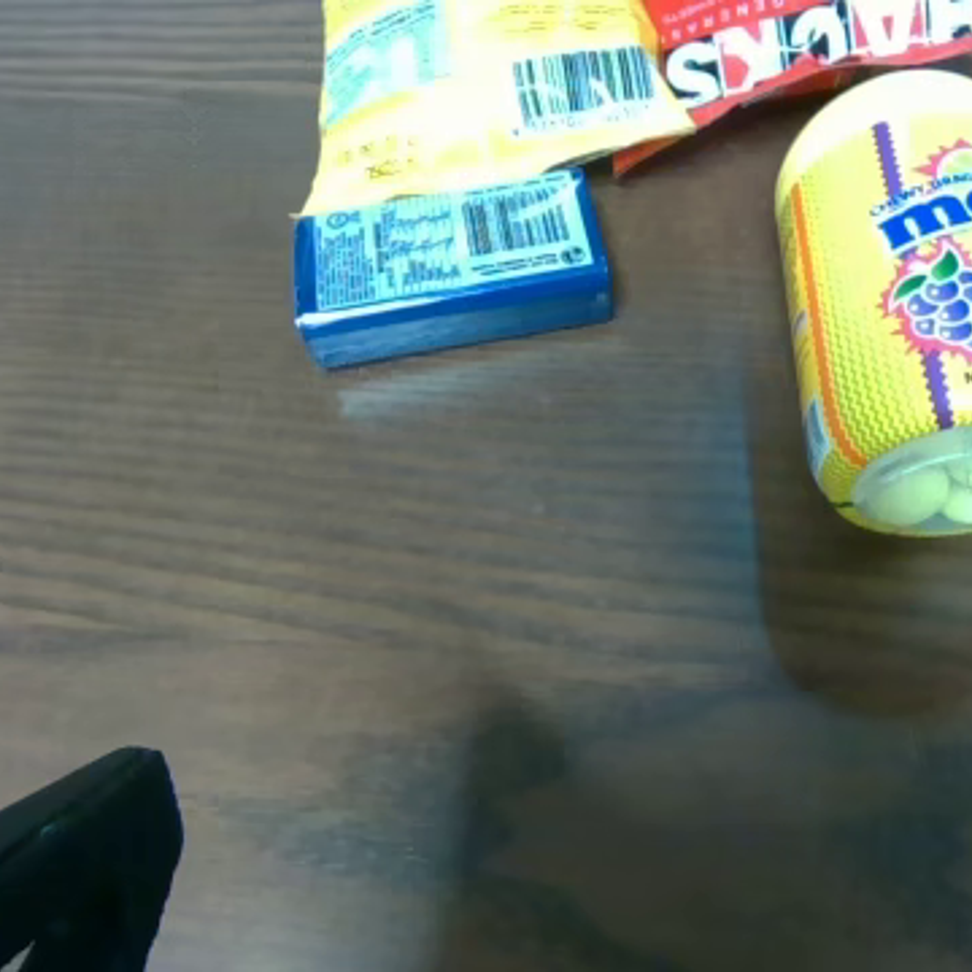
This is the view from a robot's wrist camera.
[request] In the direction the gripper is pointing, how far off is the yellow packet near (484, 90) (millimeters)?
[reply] 187
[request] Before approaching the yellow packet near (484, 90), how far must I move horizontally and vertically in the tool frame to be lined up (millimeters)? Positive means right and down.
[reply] (-23, -65)
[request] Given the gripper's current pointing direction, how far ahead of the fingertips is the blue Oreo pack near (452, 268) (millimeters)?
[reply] 145
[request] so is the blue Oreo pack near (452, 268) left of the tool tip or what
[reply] Yep
